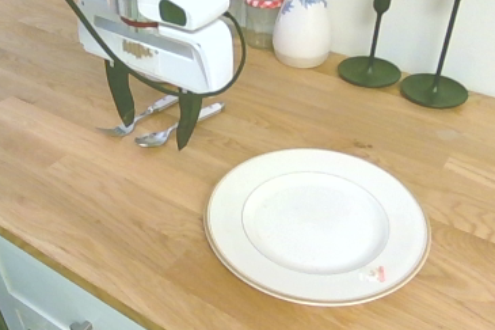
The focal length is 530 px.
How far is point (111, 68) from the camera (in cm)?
64.6
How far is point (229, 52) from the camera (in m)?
0.562
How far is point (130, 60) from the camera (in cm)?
60.9
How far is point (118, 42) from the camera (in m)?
0.605
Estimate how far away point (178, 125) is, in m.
0.635
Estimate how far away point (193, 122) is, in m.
0.641
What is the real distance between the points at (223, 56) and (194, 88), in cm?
5.7
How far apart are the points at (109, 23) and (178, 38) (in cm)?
9.7
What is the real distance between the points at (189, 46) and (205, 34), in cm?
3.2
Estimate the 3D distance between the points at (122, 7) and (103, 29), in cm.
7.9
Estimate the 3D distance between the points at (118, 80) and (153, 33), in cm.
10.4
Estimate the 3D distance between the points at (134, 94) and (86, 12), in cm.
11.7
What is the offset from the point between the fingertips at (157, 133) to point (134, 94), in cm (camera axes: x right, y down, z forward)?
-2.9, -5.0, -0.4
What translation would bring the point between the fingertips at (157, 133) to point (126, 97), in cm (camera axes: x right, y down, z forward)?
-3.7, -4.5, -1.6
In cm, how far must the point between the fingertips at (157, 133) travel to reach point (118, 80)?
8.2
